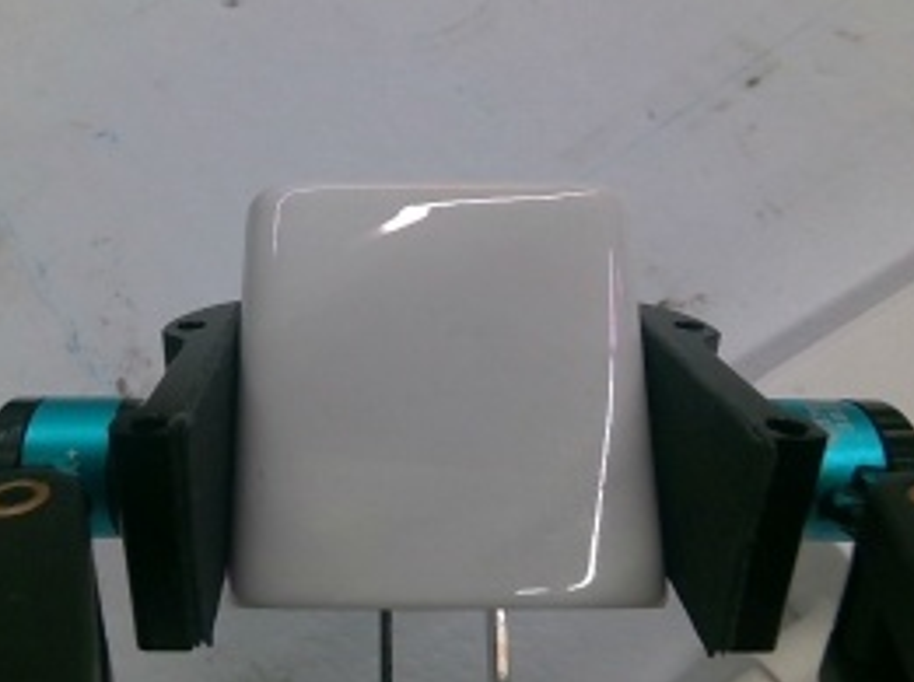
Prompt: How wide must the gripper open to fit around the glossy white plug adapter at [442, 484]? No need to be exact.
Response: The glossy white plug adapter at [442, 484]: about 4 cm.

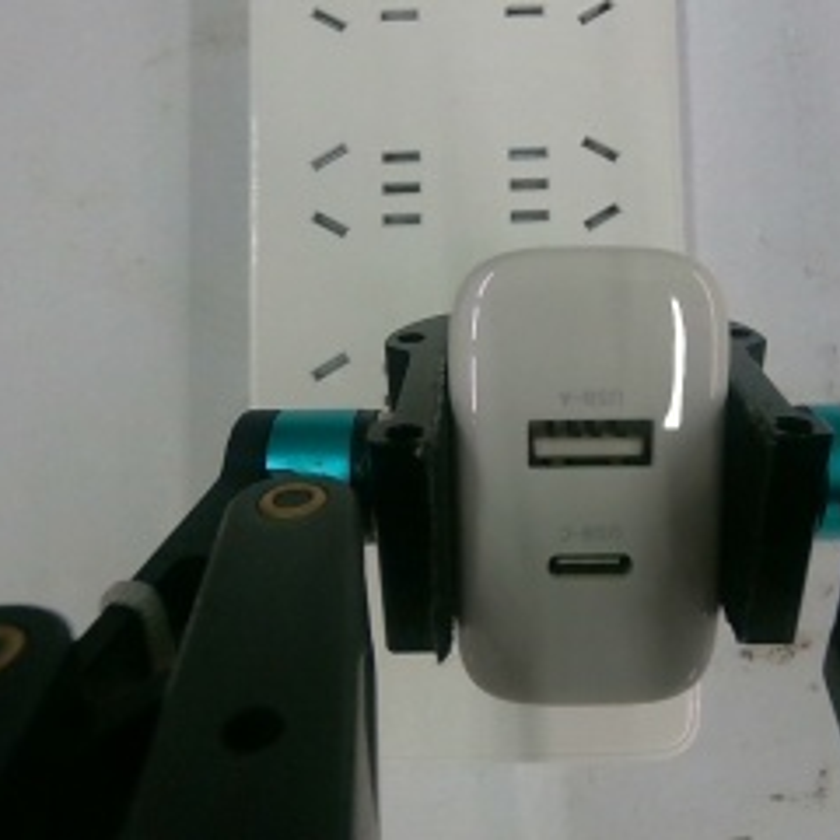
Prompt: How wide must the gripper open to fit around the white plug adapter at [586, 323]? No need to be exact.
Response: The white plug adapter at [586, 323]: about 3 cm.

